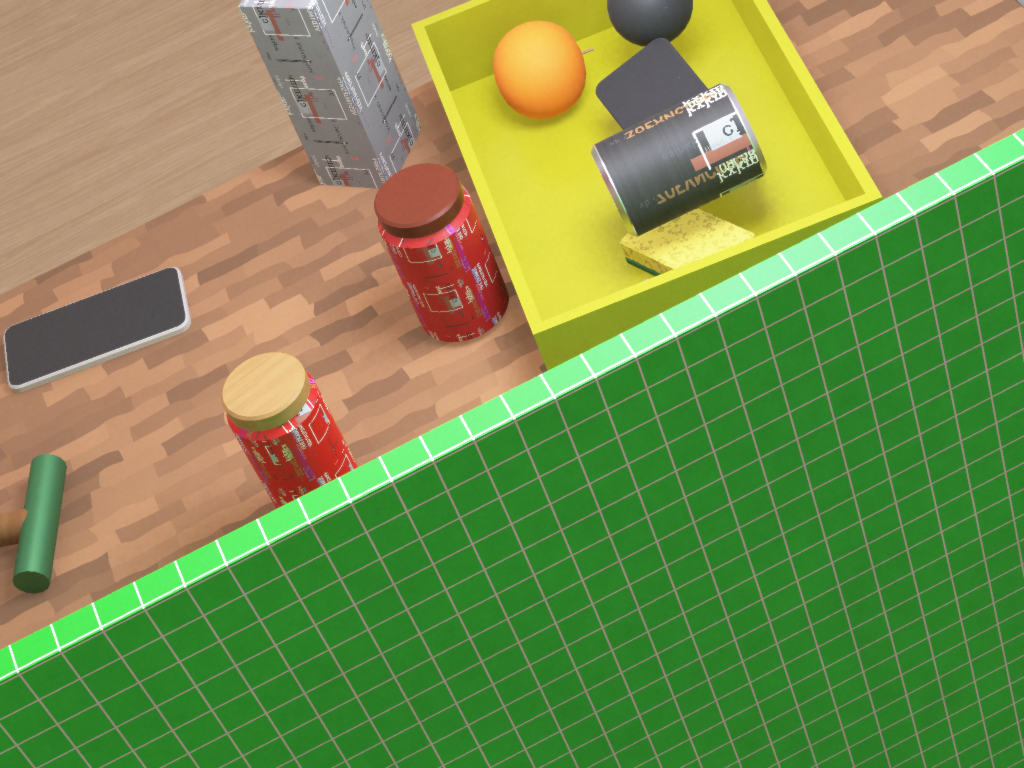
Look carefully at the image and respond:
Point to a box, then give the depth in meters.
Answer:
(337, 86), 1.778 meters

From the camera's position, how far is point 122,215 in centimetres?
319.0

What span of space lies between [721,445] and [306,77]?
63.0 cm

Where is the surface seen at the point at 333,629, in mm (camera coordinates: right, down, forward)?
(-97, 134, 1260)

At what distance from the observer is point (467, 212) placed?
165.2 cm

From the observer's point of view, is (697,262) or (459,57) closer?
(697,262)

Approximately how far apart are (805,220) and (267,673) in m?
0.553

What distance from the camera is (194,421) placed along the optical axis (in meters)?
1.746

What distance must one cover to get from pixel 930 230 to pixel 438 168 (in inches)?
20.11

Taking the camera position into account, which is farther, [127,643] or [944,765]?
[944,765]

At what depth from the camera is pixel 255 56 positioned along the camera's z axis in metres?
3.343

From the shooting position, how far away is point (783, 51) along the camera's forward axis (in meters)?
1.724

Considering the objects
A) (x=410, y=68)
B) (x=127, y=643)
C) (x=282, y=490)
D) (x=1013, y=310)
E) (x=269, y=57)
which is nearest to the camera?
(x=127, y=643)

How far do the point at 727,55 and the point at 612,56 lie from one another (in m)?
0.098

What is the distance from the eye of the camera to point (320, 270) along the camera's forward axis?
1818 mm

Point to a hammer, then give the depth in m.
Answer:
[36,524], 1.684 m

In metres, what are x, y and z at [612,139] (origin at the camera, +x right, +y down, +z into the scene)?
(0.072, -0.176, 1.657)

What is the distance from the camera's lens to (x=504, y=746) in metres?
1.385

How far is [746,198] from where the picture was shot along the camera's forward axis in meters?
1.737
